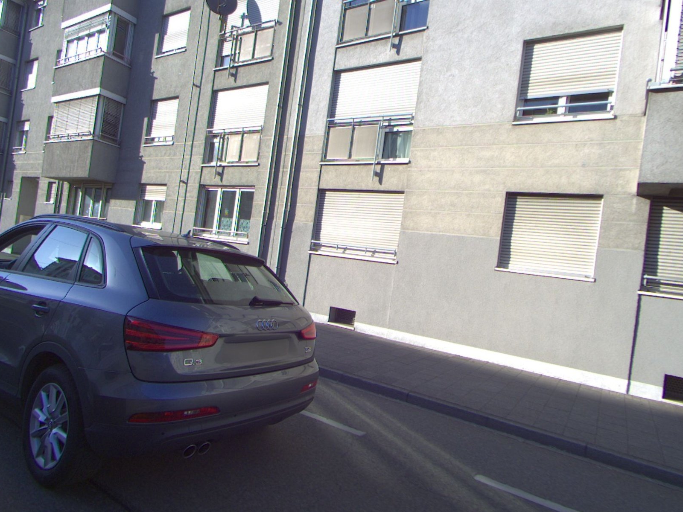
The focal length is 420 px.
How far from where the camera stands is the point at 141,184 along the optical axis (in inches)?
567

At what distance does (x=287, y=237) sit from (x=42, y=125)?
15.2 meters

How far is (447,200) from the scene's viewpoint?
8158 millimetres

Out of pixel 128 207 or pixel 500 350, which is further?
pixel 128 207

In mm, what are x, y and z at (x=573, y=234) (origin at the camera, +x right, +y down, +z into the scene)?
(3933, -359, 6937)

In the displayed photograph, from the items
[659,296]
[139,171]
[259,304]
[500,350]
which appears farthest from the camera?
[139,171]

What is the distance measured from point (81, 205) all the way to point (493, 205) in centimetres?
1566

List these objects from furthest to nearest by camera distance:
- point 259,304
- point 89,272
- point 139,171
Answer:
point 139,171 → point 89,272 → point 259,304

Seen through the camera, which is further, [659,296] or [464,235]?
[464,235]

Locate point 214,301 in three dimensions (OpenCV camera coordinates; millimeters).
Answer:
(-817, 284, 2759)

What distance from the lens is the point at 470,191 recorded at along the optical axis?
26.0 feet

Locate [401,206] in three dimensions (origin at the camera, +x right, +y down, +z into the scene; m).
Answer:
(1.27, -1.00, 8.83)

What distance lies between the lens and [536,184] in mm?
7236

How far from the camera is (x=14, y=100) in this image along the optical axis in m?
20.9

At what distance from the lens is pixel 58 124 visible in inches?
637

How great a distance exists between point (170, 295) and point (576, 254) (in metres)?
6.66

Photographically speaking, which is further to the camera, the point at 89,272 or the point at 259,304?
the point at 89,272

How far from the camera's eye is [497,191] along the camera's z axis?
299 inches

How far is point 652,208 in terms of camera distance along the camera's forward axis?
627cm

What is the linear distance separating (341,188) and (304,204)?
42.6 inches

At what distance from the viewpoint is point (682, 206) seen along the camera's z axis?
610 cm

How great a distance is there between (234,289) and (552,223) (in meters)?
6.01

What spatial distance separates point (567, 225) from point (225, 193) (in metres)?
10.5
